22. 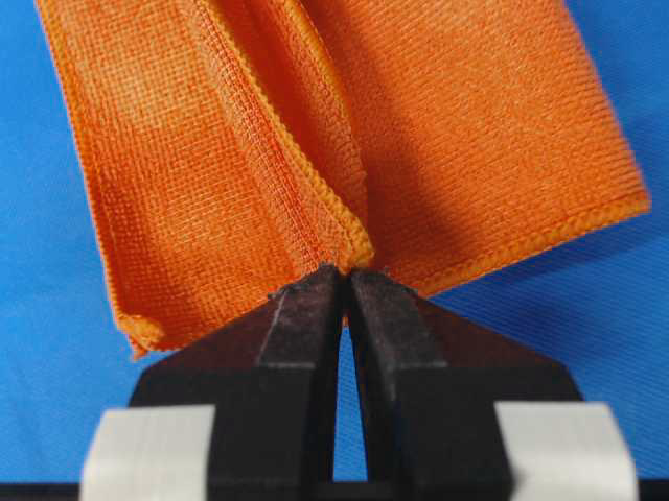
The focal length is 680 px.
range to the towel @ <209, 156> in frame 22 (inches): 7.7
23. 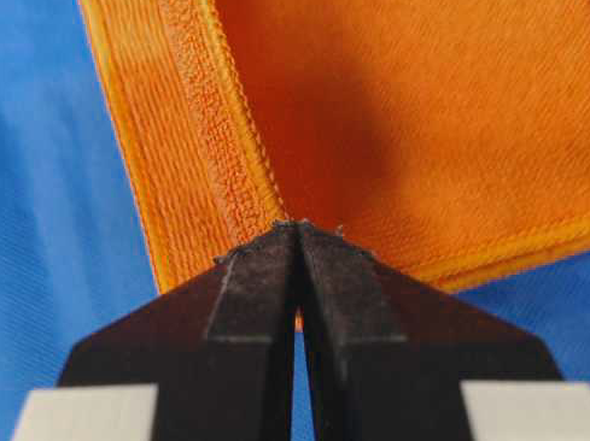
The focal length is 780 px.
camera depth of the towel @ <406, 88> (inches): 8.5
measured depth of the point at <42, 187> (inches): 9.6
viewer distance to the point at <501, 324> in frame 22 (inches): 7.5
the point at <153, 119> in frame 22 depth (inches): 7.7
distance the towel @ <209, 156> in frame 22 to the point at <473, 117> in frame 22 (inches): 2.9
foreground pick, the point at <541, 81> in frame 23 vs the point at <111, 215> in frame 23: point at <541, 81> in frame 23
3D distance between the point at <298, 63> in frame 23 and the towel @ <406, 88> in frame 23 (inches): 1.2
